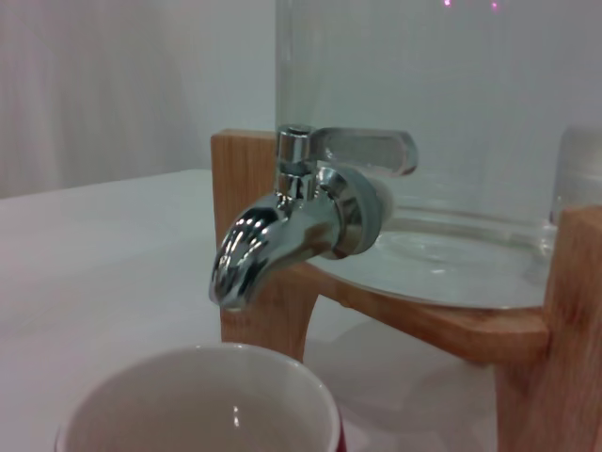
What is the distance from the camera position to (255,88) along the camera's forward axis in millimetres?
622

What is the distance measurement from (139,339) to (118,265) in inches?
4.57

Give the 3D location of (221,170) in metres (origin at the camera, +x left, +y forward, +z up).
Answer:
(0.042, 0.278, 0.028)

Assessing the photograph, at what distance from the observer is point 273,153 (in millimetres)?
271

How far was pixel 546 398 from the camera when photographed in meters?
0.20

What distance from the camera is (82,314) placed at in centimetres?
39.1

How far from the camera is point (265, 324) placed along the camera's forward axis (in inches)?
11.80

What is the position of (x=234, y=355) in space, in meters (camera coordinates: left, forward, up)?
(0.026, 0.202, -0.045)

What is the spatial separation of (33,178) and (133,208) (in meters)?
0.90

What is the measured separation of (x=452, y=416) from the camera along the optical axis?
311 millimetres

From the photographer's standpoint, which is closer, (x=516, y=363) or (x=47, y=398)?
(x=516, y=363)

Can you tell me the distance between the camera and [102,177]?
1025 mm

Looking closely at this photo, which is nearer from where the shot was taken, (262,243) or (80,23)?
(262,243)

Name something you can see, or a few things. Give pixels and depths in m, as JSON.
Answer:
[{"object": "shiny chrome faucet", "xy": [283, 239], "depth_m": 0.185}]

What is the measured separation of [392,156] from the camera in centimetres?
15.0

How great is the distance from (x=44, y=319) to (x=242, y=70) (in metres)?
0.35

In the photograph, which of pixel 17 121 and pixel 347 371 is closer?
pixel 347 371

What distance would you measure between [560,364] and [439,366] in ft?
0.55
